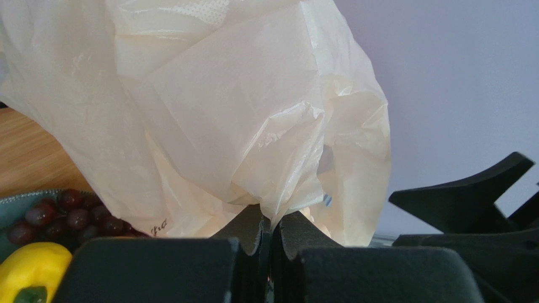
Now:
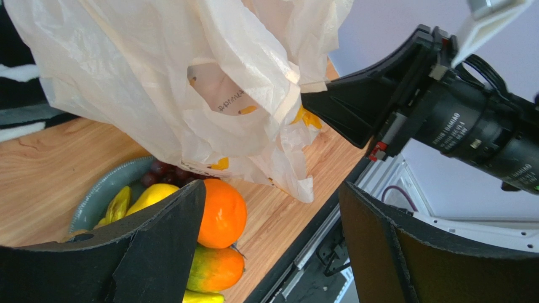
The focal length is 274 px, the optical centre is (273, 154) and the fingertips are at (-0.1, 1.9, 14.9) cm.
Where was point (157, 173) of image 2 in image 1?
[35, 225]
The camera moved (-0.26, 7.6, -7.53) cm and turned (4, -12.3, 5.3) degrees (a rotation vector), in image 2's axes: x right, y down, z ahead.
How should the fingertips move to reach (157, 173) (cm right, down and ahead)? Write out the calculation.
Match in image 1: (35, 225)
Lens distortion: small
Without the rotation = (35, 225) rotated by (-4, 12.3, -5.3) degrees = (126, 251)
Shift in y = 251 - 173 = 78 px
Pixels from centre = 251 - 154 = 97 px
Depth = (focal length * move down - pixels from centre * move ahead) / shift = (274 * 7.6 - 97 * (-7.53)) / 78 = (2082.4 - (-730.41)) / 78 = 2812.81 / 78 = 36.1 cm
Right of the camera = (x - centre x) * depth / focal length = (157 - 273) * 36.1 / 274 = -15.3 cm
Down from the camera = (y - centre y) * depth / focal length = (173 - 154) * 36.1 / 274 = 2.5 cm
Offset = (right, down, depth) - fingertips = (-15.3, 2.5, 36.1) - (-0.1, 1.9, 14.9) = (-15.2, 0.6, 21.2) cm
If I closed now, would that point be between the fingertips? no
